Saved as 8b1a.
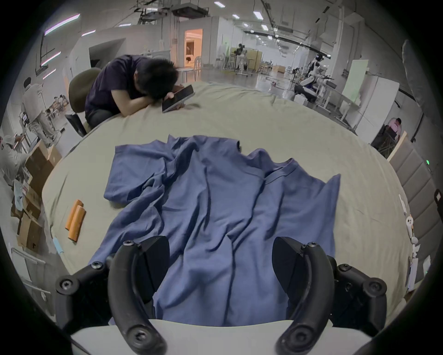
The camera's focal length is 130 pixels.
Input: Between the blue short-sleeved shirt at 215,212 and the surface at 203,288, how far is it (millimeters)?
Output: 118mm
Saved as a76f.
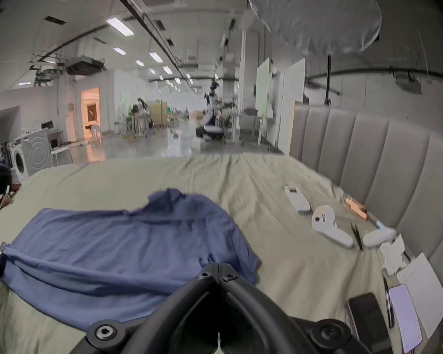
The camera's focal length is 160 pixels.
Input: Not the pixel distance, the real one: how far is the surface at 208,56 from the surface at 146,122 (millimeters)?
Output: 3982mm
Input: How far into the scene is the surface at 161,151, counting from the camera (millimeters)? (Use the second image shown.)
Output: 3169mm
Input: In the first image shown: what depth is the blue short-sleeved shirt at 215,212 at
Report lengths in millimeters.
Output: 207mm
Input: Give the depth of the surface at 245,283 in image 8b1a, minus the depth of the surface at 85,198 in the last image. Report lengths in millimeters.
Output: -304mm
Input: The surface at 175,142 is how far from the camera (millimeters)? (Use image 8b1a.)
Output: 277mm
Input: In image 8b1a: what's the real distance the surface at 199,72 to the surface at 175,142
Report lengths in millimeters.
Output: 5425mm
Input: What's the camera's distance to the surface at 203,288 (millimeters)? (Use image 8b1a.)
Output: 132mm
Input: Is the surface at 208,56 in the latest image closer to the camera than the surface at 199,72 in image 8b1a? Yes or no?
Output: no
